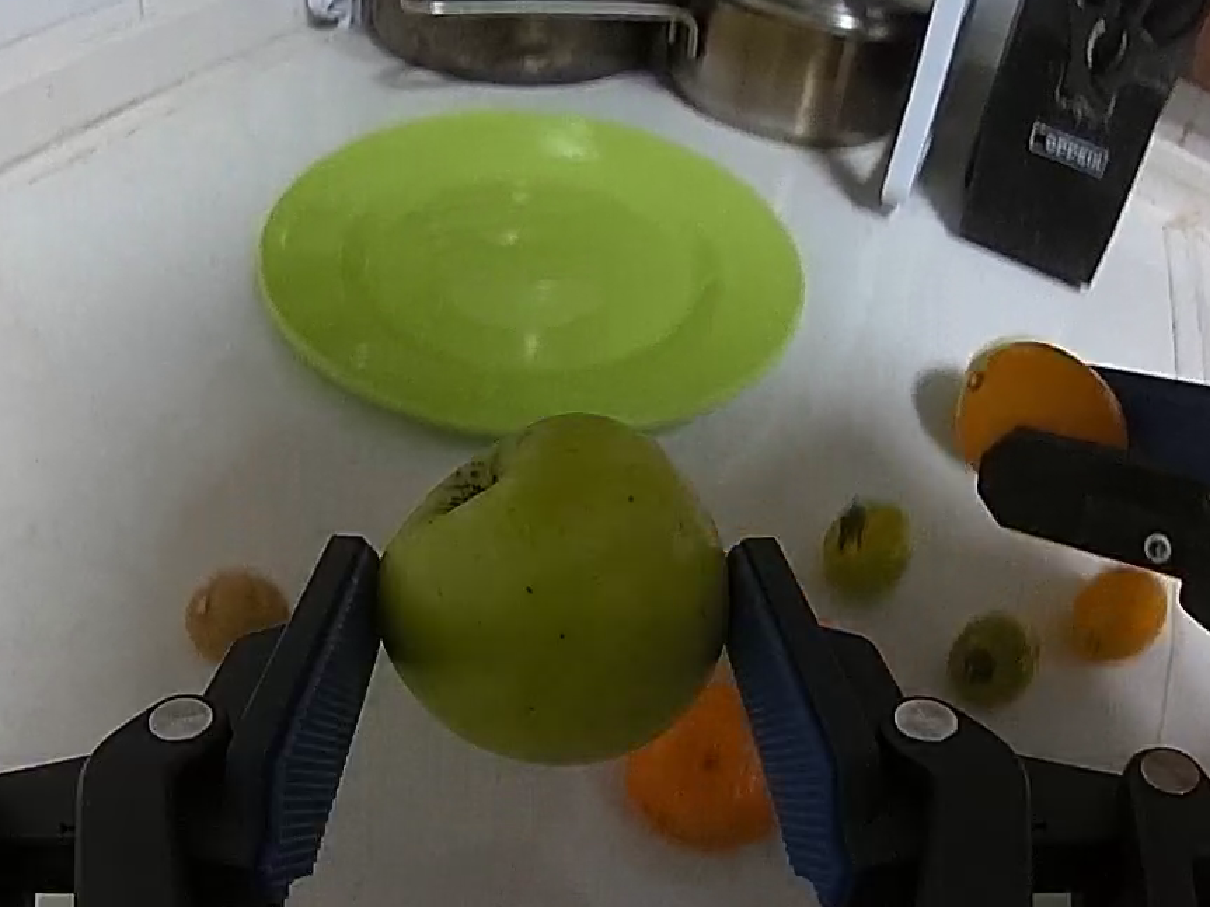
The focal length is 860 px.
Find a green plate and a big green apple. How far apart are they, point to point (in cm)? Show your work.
Green plate: pixel (487, 274), depth: about 35.3 cm
Big green apple: pixel (557, 583), depth: about 9.8 cm
Difference across the image: about 5.9 cm
Depth difference = 35.3 - 9.8 = 25.5 cm
Total distance = sqrt(difference across the image^2 + depth difference^2) = sqrt(5.9^2 + 25.5^2) = 26.2 cm
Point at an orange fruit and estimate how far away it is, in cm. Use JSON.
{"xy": [1024, 380], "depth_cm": 14.0}
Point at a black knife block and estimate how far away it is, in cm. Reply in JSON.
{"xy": [1063, 133], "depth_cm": 36.5}
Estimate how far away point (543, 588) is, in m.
0.097
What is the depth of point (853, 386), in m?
0.325
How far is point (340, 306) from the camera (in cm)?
31.4
